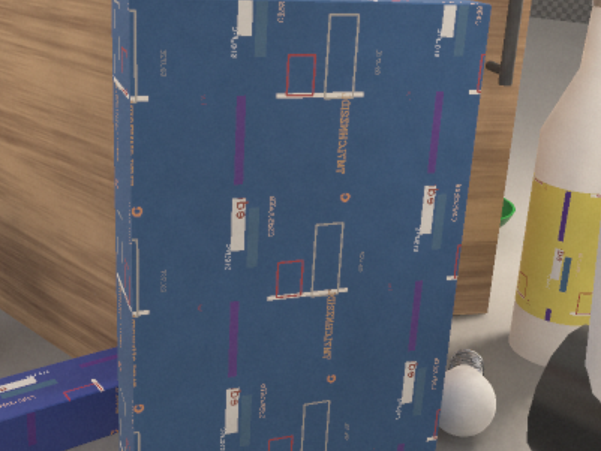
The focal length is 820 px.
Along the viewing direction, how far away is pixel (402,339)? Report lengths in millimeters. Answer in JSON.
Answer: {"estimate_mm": 481}
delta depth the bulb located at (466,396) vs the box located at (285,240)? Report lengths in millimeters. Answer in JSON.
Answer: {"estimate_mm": 119}
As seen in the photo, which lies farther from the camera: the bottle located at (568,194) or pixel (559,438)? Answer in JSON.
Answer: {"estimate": "bottle located at (568,194)"}
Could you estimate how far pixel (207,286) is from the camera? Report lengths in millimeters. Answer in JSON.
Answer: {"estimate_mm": 424}
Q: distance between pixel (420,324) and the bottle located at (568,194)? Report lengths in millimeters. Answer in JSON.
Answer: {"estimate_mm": 208}
